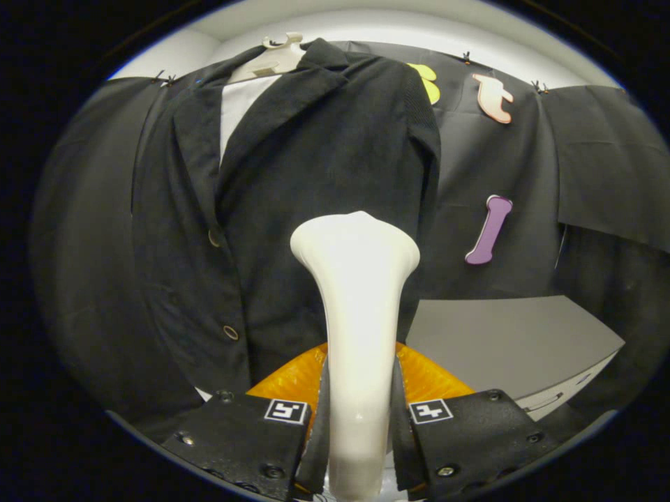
Say how far the white garment steamer seen at (356, 314) is from the grey table seen at (511, 342).

approx. 35 cm

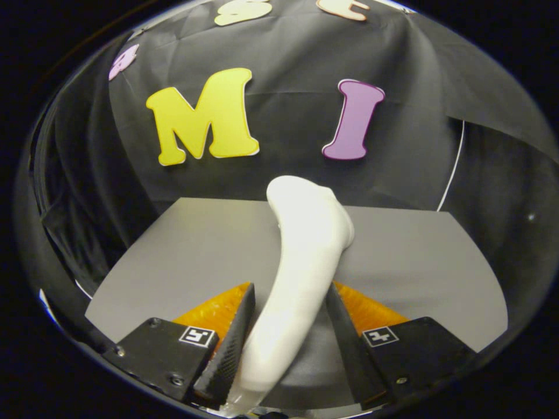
Say how far the table seen at (178, 251) is from the surface at (140, 216).

approx. 10 cm

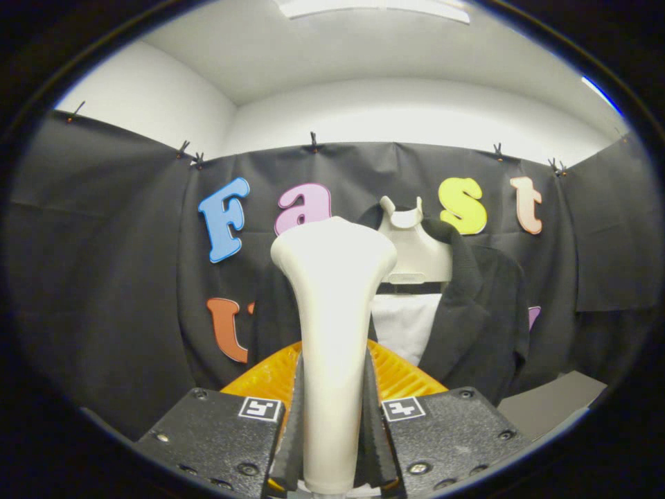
Say how far the surface at (472, 360) is from the steamer seen at (332, 333).

approx. 24 cm

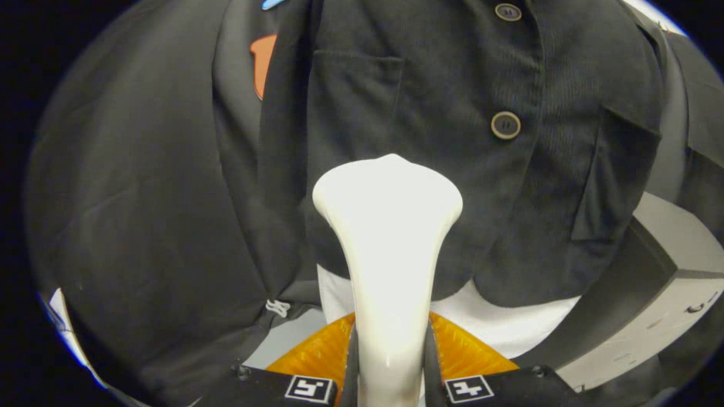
Say how far the dark button-up jacket seen at (435, 127) is from the chest pocket seen at (354, 100).

approx. 7 cm

